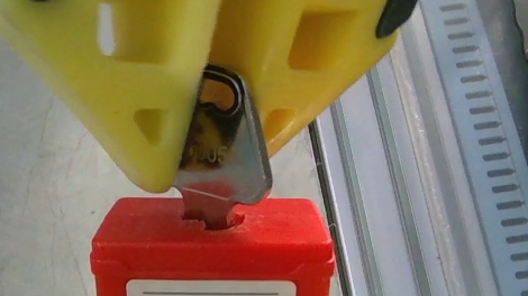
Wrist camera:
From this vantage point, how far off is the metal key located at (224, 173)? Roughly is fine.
Somewhere near 0.07 m.
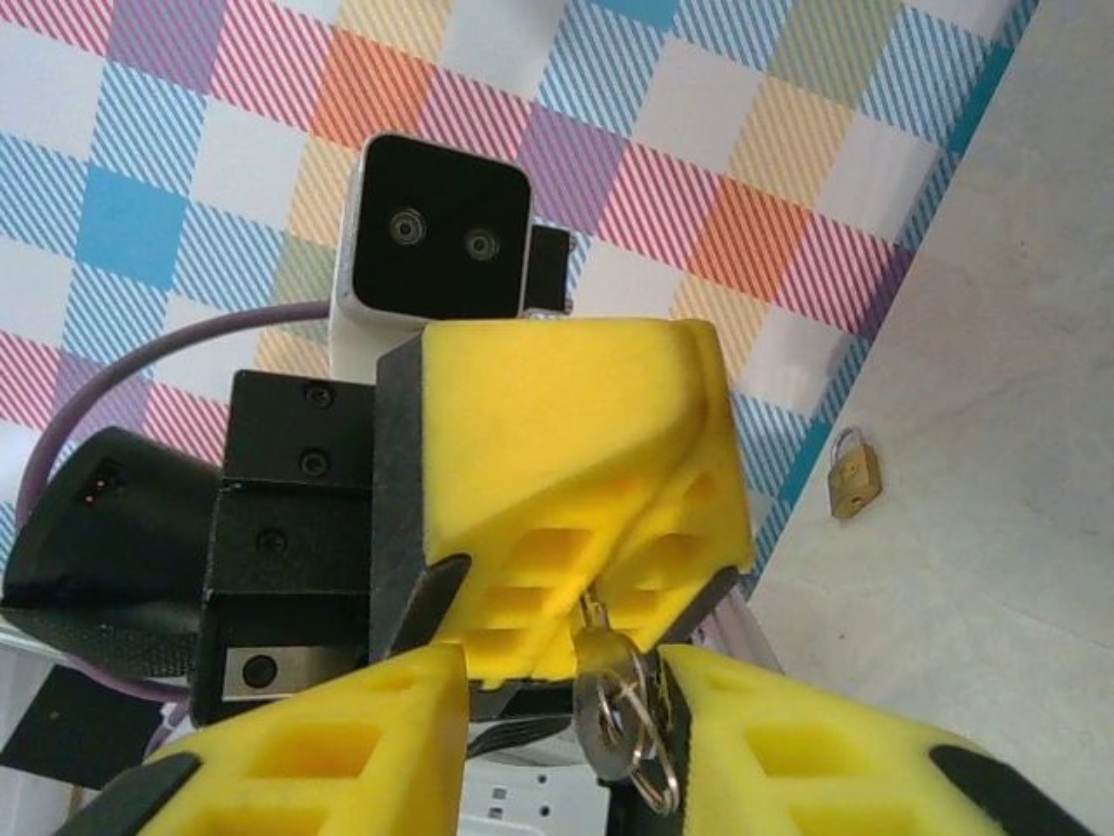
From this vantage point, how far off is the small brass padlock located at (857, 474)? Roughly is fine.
Somewhere near 0.52 m.
